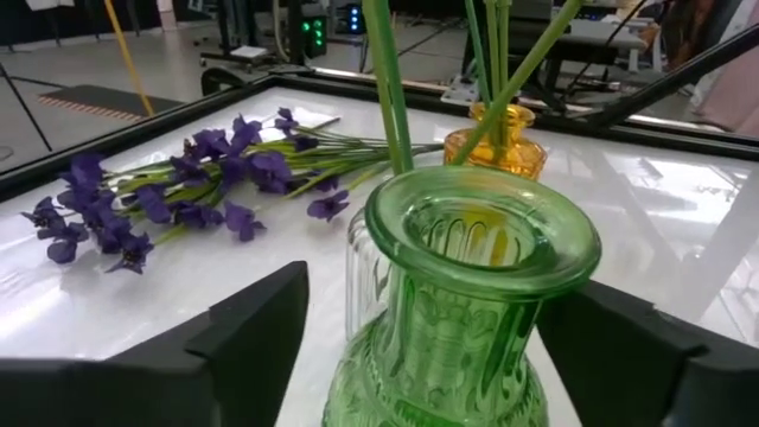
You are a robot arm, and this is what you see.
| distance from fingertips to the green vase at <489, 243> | 23 mm |
